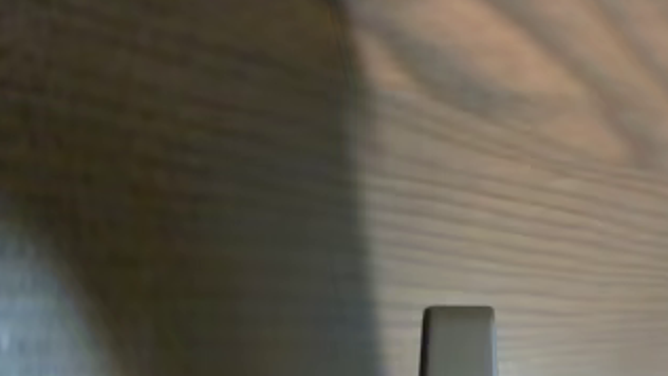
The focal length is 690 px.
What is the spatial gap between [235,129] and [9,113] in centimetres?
2.9

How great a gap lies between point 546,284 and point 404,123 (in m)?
0.077

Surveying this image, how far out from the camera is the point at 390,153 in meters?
0.126

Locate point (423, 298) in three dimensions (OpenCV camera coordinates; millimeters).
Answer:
(20, 24, 147)

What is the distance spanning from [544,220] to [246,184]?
0.085 m

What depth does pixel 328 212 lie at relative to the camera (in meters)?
0.123

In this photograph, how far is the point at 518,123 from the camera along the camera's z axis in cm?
14.5

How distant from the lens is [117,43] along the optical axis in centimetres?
9.2

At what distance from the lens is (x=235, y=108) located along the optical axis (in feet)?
0.342

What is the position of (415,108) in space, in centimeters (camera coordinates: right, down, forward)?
(1.5, -1.5, 12.6)

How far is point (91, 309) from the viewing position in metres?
0.103

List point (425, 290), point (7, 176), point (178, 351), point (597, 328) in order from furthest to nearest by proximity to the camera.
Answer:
point (597, 328)
point (425, 290)
point (178, 351)
point (7, 176)

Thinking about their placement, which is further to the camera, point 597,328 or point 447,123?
point 597,328

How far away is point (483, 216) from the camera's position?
5.87 inches

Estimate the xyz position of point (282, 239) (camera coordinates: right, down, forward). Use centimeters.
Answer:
(-0.8, 0.9, 11.9)

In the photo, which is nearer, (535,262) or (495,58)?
(495,58)

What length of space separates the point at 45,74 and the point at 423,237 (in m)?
0.076

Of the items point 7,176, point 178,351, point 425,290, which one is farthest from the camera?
point 425,290

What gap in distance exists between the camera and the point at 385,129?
0.123 metres

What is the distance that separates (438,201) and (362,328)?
30mm

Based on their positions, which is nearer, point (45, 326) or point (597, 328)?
point (45, 326)

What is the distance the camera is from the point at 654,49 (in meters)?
0.168

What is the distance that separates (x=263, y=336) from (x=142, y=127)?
0.045m
